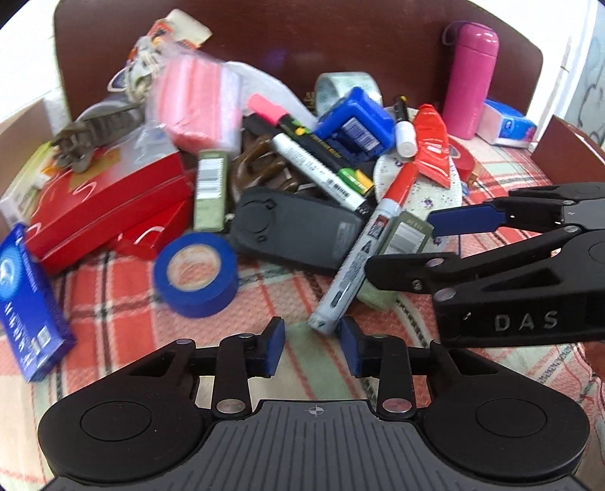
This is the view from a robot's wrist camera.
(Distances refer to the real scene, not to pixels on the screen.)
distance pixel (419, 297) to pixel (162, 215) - 7.7 in
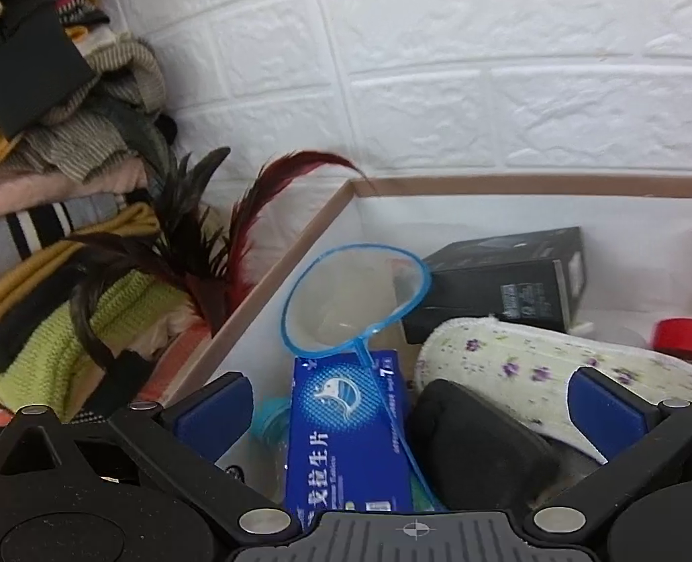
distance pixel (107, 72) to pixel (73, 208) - 4.5 in
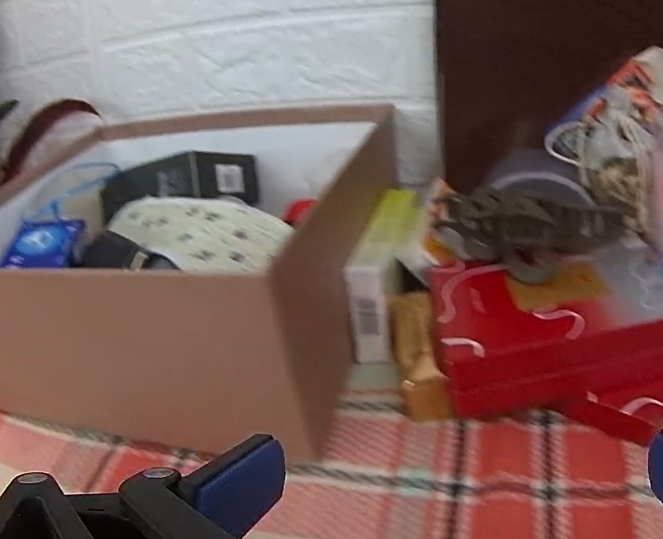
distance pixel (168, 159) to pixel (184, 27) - 5.1 in
